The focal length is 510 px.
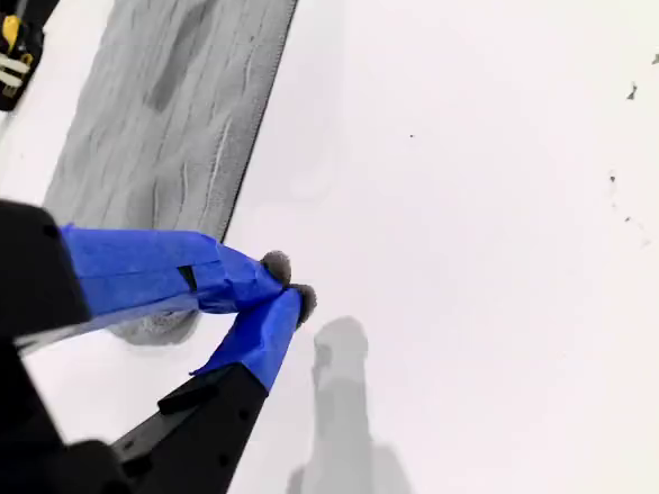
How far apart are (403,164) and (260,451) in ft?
0.349

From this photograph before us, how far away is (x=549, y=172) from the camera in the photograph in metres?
0.129

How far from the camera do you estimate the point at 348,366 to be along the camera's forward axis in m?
0.157

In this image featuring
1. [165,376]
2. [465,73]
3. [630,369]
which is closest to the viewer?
[630,369]

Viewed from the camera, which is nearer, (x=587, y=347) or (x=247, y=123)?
(x=587, y=347)

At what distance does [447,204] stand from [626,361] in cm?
6.2

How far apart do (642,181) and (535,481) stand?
0.071 m

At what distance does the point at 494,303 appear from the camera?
13.0cm

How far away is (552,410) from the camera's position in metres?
0.115

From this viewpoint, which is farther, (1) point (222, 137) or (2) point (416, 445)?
(1) point (222, 137)

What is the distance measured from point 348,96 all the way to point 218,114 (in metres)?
0.080

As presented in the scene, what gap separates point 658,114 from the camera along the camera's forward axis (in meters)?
0.115

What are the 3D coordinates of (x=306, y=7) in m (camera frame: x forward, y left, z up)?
(0.221, 0.010, 0.104)

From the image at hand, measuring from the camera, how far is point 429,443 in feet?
0.435

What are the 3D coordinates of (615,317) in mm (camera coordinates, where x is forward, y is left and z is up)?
(111, -62, -15)

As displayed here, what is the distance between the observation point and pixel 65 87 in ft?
1.412

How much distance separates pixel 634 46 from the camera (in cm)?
12.2

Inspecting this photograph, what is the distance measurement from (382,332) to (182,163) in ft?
0.491

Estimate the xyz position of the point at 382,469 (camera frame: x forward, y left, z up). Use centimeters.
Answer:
(14.0, -1.5, -6.1)

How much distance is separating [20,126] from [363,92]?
0.459 metres

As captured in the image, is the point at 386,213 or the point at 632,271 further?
the point at 386,213

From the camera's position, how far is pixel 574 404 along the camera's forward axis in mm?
112

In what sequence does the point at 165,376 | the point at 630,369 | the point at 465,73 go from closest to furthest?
1. the point at 630,369
2. the point at 465,73
3. the point at 165,376
